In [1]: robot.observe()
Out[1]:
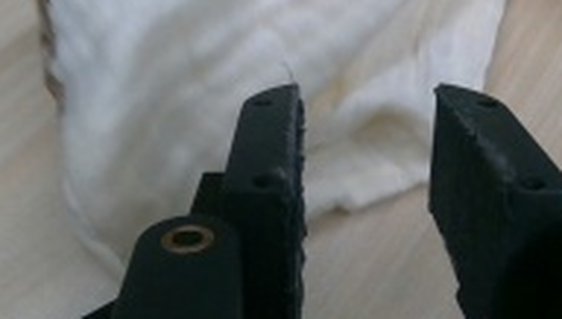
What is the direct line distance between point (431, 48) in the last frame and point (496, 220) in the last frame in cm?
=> 9.1
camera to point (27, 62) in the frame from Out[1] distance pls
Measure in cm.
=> 17.6
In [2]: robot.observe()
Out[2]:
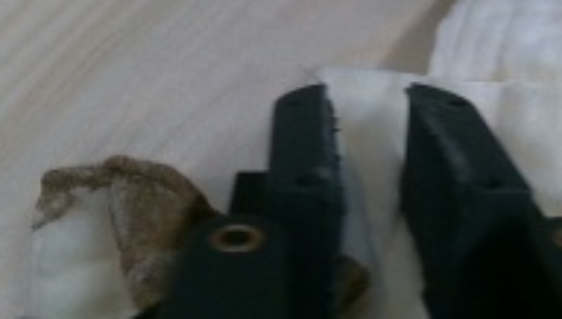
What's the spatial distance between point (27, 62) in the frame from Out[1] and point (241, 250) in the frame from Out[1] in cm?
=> 12.8
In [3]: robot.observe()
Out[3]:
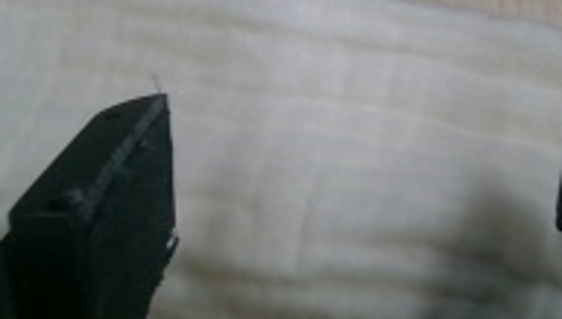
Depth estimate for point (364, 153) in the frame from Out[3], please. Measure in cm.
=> 14.2
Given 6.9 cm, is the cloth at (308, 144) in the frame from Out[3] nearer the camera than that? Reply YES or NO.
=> NO
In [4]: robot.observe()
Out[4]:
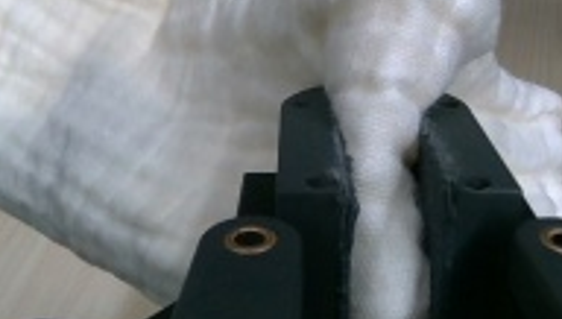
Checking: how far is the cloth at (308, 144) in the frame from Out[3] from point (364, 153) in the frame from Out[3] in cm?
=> 1.3
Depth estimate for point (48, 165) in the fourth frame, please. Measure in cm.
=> 14.5
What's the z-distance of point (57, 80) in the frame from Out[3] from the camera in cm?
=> 15.1
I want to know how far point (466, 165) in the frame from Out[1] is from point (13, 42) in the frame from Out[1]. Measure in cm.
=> 14.0
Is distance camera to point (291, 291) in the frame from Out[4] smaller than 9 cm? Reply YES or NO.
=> YES
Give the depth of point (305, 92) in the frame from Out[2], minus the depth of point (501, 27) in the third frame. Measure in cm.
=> -4.6
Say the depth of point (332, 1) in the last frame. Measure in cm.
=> 11.0
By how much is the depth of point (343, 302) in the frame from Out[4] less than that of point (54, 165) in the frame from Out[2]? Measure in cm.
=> 4.4
